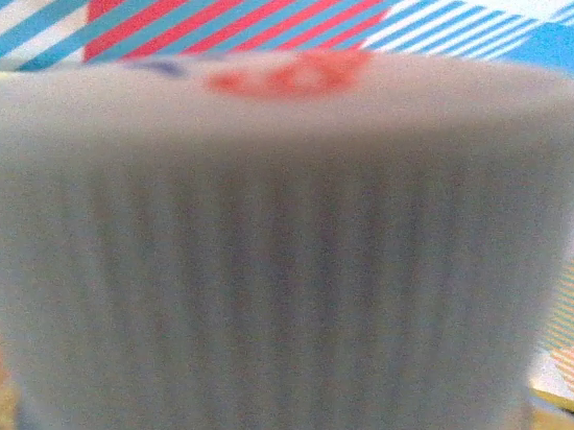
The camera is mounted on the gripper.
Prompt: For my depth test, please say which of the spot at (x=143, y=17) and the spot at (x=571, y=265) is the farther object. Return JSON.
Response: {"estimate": "spot at (x=571, y=265)"}

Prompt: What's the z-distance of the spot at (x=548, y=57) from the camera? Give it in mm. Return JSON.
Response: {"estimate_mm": 205}

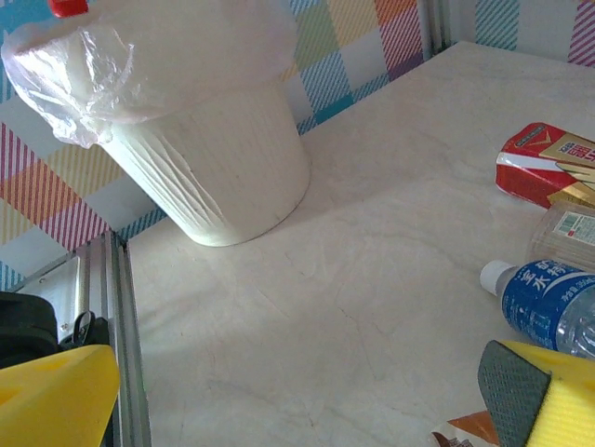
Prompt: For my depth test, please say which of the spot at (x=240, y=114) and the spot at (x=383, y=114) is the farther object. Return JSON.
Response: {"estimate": "spot at (x=383, y=114)"}

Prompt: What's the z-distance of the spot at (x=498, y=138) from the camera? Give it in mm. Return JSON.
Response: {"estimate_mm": 468}

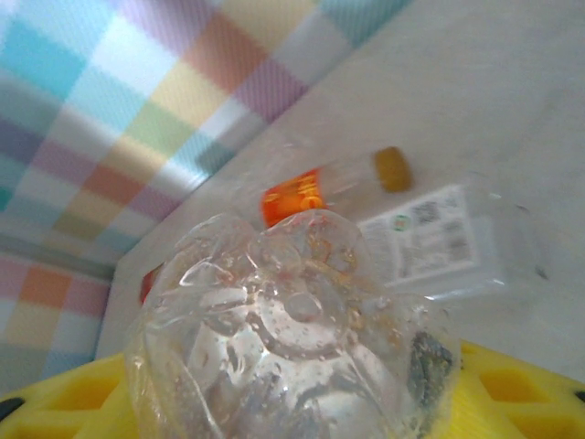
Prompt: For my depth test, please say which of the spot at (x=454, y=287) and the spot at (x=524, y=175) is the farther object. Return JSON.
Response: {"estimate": "spot at (x=524, y=175)"}

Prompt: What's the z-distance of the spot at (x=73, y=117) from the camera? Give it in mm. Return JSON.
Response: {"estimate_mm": 556}

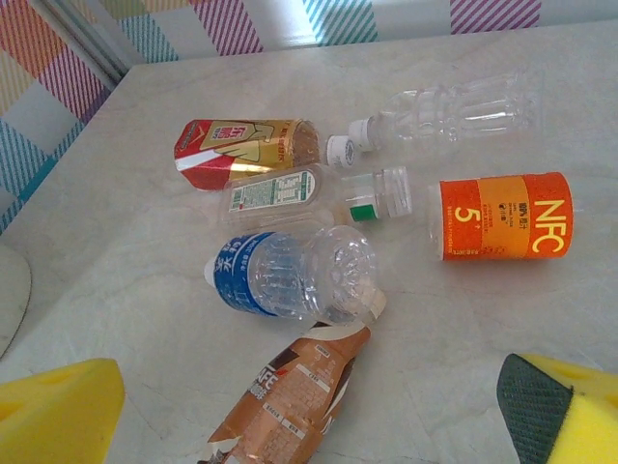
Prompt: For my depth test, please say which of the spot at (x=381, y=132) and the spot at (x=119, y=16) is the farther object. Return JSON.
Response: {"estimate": "spot at (x=119, y=16)"}

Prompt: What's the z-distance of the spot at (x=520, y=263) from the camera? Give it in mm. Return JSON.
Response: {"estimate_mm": 276}

